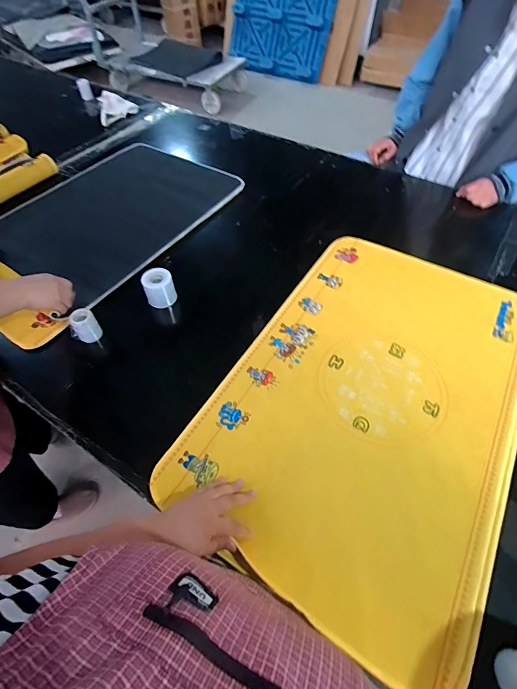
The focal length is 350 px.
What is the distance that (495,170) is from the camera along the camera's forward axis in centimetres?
108.4

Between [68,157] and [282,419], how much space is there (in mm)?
1238

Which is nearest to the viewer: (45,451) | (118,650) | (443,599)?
(118,650)

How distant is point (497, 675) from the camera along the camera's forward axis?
45.9 cm

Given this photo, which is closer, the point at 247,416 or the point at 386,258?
the point at 247,416

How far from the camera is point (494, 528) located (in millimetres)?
548

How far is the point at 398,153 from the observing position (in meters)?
1.239

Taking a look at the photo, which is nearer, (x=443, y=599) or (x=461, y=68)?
(x=443, y=599)

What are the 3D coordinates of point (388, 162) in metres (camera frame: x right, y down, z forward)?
(0.456, -0.642, 1.247)

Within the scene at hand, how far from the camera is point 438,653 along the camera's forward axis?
459 mm

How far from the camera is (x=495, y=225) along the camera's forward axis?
1177mm

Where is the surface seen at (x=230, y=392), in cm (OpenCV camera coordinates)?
(-5.4, 9.2, 68.5)

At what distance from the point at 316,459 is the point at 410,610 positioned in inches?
9.26

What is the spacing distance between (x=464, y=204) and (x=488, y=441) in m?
0.881

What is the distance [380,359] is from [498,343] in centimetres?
26.5

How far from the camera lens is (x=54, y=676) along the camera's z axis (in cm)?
20.4

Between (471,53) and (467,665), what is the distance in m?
1.350

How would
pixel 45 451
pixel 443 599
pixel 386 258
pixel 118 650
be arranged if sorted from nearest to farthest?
pixel 118 650
pixel 443 599
pixel 386 258
pixel 45 451

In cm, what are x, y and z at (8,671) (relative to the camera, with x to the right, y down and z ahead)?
(-13.9, 18.3, 19.8)

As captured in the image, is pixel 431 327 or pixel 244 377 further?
pixel 431 327

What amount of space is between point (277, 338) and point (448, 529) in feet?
1.459

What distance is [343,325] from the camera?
0.787 meters

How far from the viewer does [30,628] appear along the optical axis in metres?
0.227
